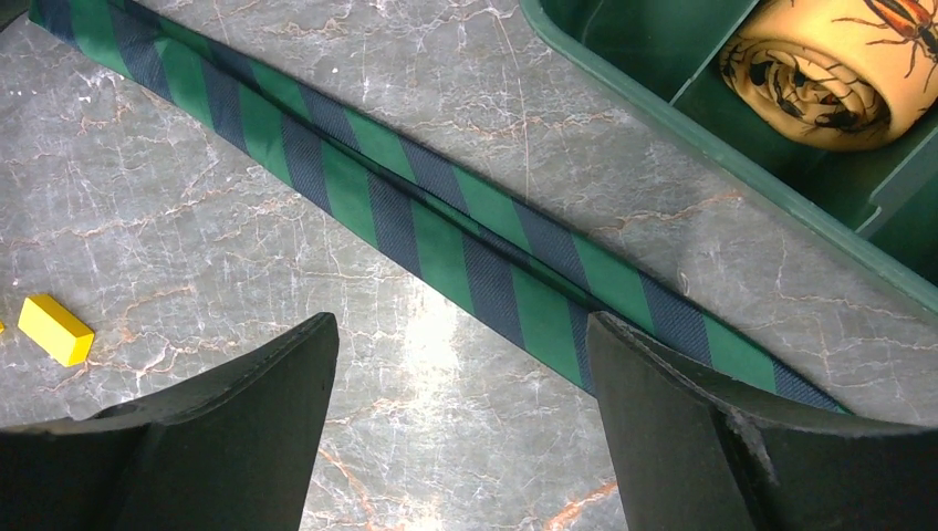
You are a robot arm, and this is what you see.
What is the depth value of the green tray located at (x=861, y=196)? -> 135 millimeters
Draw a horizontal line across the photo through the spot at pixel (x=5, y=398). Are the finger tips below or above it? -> above
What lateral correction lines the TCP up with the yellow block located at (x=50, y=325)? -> left: 278 millimeters
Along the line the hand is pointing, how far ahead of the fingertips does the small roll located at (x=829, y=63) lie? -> 41 millimeters
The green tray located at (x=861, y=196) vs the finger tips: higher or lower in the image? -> higher
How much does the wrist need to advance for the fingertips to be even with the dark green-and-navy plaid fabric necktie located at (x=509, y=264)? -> 64 millimeters
